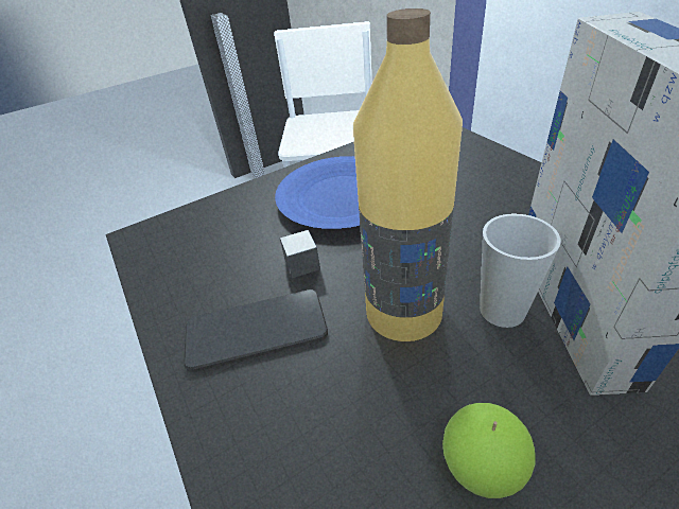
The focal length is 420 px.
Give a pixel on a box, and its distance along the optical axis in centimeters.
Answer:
(615, 202), 33.6 centimeters

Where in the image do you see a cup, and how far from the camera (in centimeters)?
(514, 274), 40.3 centimeters

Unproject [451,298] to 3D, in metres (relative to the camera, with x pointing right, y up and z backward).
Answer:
(0.133, -0.053, -0.504)

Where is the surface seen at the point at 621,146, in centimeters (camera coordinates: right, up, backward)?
(21.6, 8.3, -32.4)

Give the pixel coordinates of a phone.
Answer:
(254, 330)

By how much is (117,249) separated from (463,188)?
54.3 cm

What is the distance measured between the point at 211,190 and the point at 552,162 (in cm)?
233.8

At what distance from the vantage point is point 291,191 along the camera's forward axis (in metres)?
0.694

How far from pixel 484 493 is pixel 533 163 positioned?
561 mm

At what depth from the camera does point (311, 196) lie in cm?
69.0

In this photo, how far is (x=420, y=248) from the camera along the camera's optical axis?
1.235 ft

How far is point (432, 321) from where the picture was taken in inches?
17.92

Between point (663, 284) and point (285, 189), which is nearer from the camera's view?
point (663, 284)

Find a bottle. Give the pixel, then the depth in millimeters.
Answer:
[406,181], 331 millimeters

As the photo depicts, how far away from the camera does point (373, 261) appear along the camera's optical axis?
40.5 centimetres

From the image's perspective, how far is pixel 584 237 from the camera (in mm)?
387

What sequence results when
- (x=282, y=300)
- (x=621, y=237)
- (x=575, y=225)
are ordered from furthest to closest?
(x=282, y=300) > (x=575, y=225) > (x=621, y=237)

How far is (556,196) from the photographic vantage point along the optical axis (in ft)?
1.429

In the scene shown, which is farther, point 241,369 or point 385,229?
point 241,369

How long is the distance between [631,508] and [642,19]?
1.286ft

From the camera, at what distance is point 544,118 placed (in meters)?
1.519
